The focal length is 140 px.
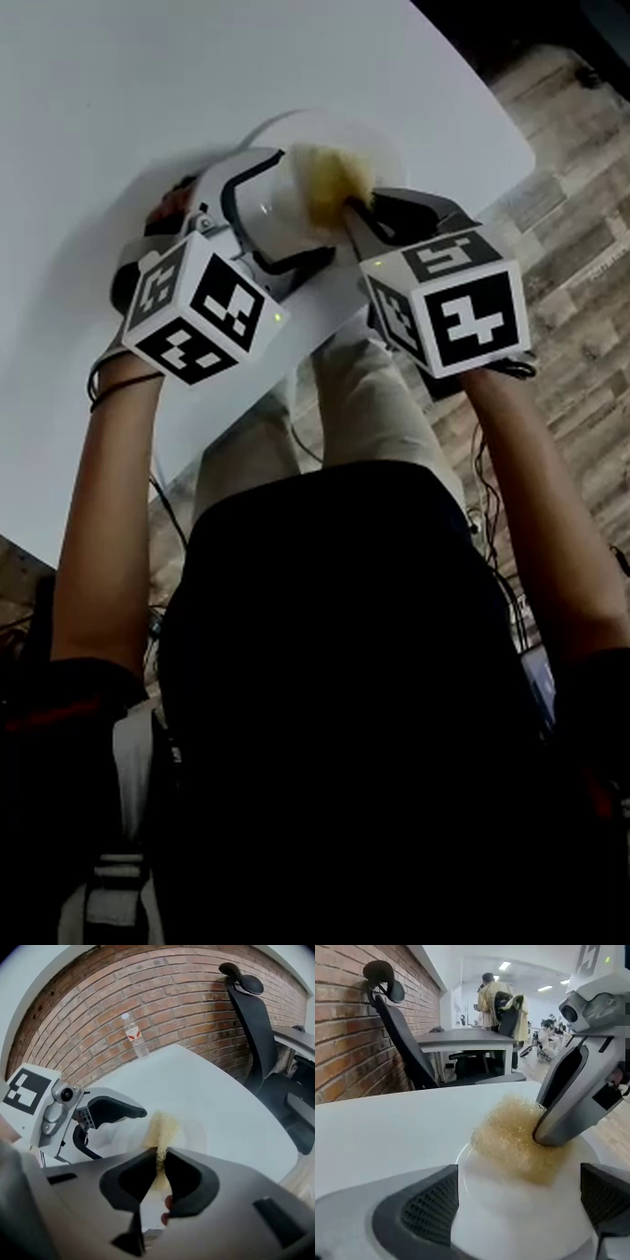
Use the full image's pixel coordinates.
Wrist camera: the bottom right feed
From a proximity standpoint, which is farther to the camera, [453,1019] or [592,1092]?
[453,1019]

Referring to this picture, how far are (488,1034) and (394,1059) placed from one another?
2.660 ft

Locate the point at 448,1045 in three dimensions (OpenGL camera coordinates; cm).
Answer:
(-17.7, 37.9, -95.7)

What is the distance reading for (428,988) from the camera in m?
1.485

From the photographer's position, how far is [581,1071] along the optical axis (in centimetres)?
9.0

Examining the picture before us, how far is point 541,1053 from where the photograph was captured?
10.187ft

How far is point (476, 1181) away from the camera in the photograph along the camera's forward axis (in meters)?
0.113

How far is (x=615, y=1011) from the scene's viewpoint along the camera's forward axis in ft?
0.193

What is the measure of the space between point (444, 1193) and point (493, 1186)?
64mm

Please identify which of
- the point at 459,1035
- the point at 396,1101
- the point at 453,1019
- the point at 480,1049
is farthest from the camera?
the point at 453,1019

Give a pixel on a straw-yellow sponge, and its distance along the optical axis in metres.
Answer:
[505, 1141], 0.125 metres

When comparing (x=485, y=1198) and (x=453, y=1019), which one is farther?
(x=453, y=1019)

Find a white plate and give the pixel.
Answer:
(515, 1238)

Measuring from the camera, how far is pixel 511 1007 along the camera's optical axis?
1.195 metres

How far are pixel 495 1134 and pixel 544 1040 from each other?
12.274ft

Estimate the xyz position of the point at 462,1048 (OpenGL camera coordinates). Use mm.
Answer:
(-83, 371, -973)

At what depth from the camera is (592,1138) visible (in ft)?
0.413

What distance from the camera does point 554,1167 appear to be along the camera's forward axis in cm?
11.5

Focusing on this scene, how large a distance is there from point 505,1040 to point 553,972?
3082mm
